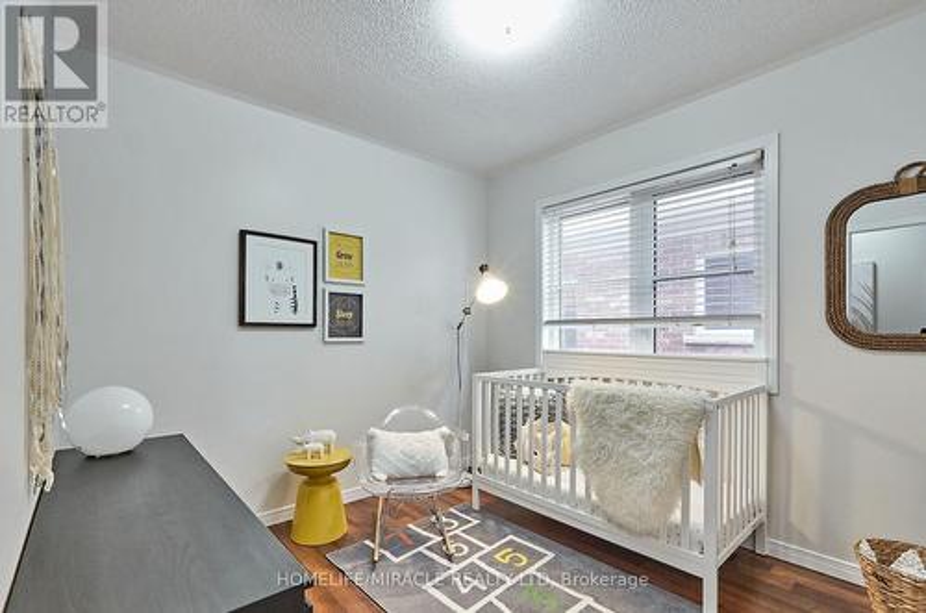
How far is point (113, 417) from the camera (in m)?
1.701
